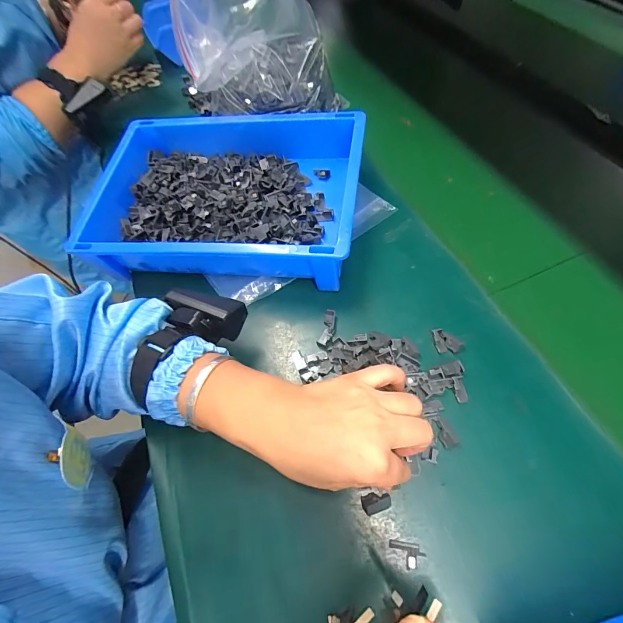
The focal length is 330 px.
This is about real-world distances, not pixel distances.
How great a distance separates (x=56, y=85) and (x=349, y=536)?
697 millimetres

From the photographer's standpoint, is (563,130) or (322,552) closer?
(322,552)

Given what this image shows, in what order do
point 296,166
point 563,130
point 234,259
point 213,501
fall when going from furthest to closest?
point 563,130
point 296,166
point 234,259
point 213,501

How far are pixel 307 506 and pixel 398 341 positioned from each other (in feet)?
0.536

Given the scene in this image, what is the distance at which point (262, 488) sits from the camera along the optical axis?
28.2 cm

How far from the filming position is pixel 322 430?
0.211 meters

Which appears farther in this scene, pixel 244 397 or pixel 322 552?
pixel 322 552

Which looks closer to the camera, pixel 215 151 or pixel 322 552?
pixel 322 552

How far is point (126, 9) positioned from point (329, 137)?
0.397 metres

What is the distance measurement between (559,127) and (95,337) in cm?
67.7

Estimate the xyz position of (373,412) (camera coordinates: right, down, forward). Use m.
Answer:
(0.040, 0.066, 0.218)

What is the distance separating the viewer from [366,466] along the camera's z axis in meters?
0.200

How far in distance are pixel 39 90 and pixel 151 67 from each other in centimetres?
22.3

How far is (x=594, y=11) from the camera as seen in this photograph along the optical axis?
2.112ft

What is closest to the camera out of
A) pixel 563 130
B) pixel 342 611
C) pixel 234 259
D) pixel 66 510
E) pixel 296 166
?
pixel 66 510

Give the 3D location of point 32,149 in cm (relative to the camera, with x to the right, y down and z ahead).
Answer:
(-41.1, -24.0, 49.3)

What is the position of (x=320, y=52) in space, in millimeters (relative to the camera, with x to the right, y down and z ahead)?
(11, -310, 400)

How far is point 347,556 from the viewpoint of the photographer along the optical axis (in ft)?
0.829

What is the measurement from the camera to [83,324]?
9.91 inches

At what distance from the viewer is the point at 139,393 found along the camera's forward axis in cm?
25.1

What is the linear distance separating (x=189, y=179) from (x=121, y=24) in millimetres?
324

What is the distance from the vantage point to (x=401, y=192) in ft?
1.368

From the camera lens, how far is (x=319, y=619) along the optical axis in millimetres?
237
